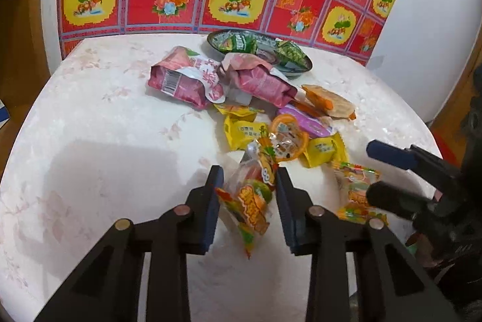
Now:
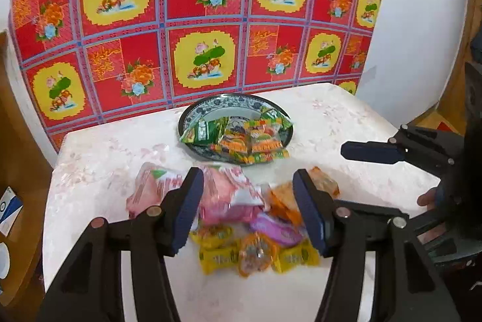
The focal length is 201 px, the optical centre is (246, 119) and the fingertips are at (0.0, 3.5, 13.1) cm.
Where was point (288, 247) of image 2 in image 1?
[317, 138]
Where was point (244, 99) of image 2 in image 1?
[266, 39]
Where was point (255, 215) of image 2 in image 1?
[284, 103]
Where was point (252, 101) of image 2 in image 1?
[274, 42]
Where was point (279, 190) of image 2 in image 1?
[313, 87]
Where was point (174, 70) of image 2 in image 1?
[208, 0]
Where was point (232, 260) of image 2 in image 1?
[262, 136]
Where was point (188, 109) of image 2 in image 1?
[216, 32]
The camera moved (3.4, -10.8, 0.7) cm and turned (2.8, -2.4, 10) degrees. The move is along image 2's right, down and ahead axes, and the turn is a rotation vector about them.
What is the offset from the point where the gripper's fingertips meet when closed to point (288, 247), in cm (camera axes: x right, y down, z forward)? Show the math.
Match in image 1: (317, 138)
Lens distortion: too large to triangulate
Depth by eye ≈ 16.1 cm
Right of the camera ≈ 3.9 cm
Down from the camera ≈ 12.2 cm
Offset = (right, down, depth) - fingertips = (3.9, 12.2, 16.1) - (0.0, 3.5, 13.1) = (3.9, 8.7, 3.0) cm
Between the fingers? no
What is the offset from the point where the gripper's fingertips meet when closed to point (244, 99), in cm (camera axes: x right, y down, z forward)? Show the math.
Match in image 1: (266, 39)
Lens distortion: too large to triangulate
Depth by eye ≈ 37.4 cm
Right of the camera = (x - centre x) × depth / focal length = (244 - 246) × 37.4 / 201 = -0.4 cm
Down from the camera = (y - centre y) × depth / focal length = (99 - 119) × 37.4 / 201 = -3.7 cm
Offset = (right, down, depth) - fingertips = (-0.4, -3.7, 37.4) - (0.0, 3.5, 13.1) = (-0.4, -7.2, 24.3) cm
Between the fingers? no
